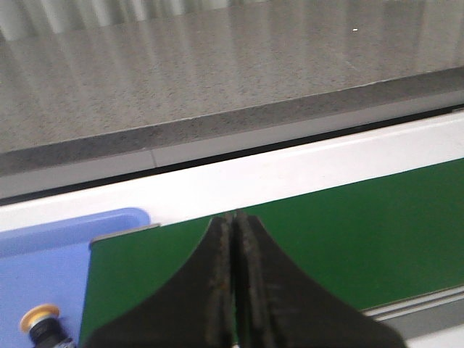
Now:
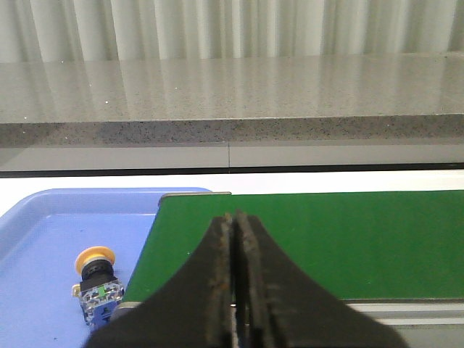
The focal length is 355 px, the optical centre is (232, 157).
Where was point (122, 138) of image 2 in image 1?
[34, 164]
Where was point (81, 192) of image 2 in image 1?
[4, 240]
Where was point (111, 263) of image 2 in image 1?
[56, 318]
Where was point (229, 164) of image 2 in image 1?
[155, 164]
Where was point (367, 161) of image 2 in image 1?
[284, 139]
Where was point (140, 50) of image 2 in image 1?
[27, 27]
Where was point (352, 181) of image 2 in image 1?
[272, 164]
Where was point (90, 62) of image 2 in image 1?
out of view
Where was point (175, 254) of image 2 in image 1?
[116, 314]
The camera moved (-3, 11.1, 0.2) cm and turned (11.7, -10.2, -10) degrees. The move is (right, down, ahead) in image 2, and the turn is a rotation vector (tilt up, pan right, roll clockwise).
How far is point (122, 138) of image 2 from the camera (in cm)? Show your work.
In image 1: (34, 164)
Lens distortion: small
With the camera's turn undone = (34, 164) rotated by (-11.7, 10.2, 10) degrees = (103, 207)
Disparity in y = 207 - 138 = 69 px
Pixels from centre = 207 - 157 = 50 px
Depth = (focal length · move down - pixels from centre · move ahead) / disparity = (355 · 11.1 - 50 · 0.2) / 69 = (3940.5 - 10) / 69 = 3930.5 / 69 = 57.0 cm
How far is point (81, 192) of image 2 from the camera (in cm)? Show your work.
In image 1: (4, 240)
Lens distortion: small
With the camera's turn undone = (4, 240) rotated by (-11.7, 10.2, 10) degrees = (59, 274)
Disparity in y = 274 - 192 = 82 px
Pixels from centre = 274 - 157 = 117 px
Depth = (focal length · move down - pixels from centre · move ahead) / disparity = (355 · 11.1 - 117 · 0.2) / 82 = (3940.5 - 23.4) / 82 = 3917.1 / 82 = 47.8 cm
